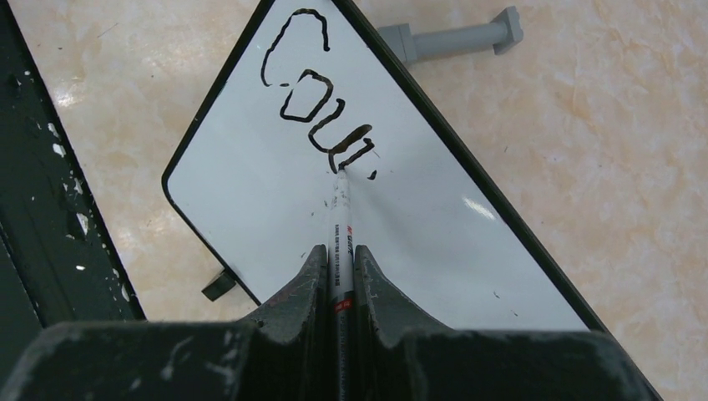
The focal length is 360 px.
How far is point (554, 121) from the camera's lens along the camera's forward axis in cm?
36.7

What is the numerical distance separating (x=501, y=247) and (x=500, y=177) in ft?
0.69

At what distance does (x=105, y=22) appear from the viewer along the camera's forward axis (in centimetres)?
29.2

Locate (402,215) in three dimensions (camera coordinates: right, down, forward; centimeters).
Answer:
(2.4, 0.6, 18.3)

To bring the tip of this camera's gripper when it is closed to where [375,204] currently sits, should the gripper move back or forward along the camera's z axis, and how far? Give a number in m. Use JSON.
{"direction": "forward", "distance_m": 0.037}

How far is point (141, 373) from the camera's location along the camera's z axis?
0.03 metres

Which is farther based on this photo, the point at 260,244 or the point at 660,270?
the point at 660,270

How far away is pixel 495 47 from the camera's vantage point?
0.35 metres

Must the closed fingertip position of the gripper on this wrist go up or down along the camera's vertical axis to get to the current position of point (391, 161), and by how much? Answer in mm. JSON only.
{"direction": "up", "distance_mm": 40}

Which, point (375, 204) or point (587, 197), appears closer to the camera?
point (375, 204)

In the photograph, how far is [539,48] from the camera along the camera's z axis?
0.36 m

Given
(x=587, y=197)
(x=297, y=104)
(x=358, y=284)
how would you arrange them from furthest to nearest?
(x=587, y=197) > (x=297, y=104) > (x=358, y=284)

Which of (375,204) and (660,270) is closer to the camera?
(375,204)

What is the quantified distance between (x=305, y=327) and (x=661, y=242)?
0.47 m

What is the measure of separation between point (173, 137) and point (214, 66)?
0.07 metres

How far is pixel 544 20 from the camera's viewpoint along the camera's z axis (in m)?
0.37

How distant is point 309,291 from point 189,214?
219 mm

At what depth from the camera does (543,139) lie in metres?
0.36

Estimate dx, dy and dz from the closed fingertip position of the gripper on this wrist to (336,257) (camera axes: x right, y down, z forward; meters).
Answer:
(-0.002, -0.002, -0.028)

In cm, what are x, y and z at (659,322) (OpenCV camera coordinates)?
(33.4, 13.0, 38.9)

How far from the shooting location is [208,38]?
30.7 cm

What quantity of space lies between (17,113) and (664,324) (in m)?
0.65

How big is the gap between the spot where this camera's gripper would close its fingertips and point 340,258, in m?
0.03

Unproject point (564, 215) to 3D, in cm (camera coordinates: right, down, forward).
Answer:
(21.6, 1.2, 36.8)

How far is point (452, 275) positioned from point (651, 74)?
38.6 cm

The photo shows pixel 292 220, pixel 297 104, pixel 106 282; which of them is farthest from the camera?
pixel 106 282

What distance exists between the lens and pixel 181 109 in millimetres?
302
